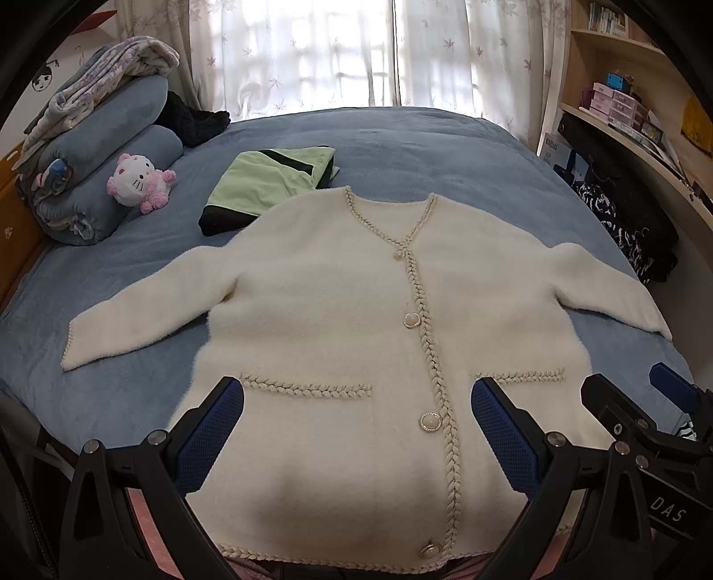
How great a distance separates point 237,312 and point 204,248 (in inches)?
7.74

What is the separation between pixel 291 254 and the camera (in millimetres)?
438

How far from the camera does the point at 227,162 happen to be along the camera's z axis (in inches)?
29.55

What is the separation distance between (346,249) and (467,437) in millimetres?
333

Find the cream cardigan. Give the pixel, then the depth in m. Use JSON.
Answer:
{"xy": [339, 312], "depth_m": 0.359}

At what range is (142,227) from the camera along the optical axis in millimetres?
569

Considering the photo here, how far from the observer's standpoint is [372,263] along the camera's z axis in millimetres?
421

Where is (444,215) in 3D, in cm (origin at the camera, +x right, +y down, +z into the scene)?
(17.7, -17.4, 50.9)

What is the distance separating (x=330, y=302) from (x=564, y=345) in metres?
0.347

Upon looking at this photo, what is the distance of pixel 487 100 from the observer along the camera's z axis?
1033 mm

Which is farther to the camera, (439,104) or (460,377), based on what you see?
(439,104)

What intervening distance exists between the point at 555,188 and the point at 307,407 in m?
0.909

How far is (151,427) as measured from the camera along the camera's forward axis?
251 millimetres

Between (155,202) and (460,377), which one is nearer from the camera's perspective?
(460,377)

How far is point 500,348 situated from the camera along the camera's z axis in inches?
12.32

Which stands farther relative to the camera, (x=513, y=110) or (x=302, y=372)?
(x=513, y=110)

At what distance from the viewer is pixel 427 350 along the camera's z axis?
311 mm

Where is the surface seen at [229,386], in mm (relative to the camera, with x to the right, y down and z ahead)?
(-50, 33, 97)
